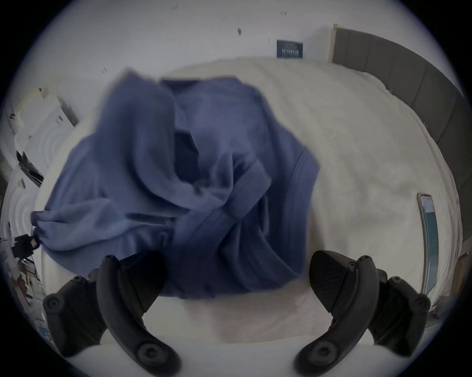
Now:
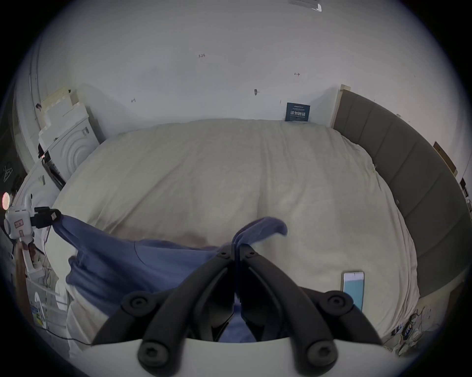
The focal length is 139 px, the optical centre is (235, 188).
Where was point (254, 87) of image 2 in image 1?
[237, 26]
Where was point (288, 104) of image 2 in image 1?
[278, 42]
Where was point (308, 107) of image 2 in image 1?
[301, 44]
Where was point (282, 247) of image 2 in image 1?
[335, 144]
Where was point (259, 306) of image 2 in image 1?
on the gripper
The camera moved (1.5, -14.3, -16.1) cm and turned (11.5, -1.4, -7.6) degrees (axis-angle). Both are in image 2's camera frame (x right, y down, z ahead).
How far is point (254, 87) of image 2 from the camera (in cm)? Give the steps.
In image 1: (237, 26)
Lens distortion: too large to triangulate
Depth by eye ~ 75.9 cm
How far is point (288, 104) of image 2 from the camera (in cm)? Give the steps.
In image 1: (278, 42)
Lens distortion: too large to triangulate
Depth by eye ~ 81.8 cm
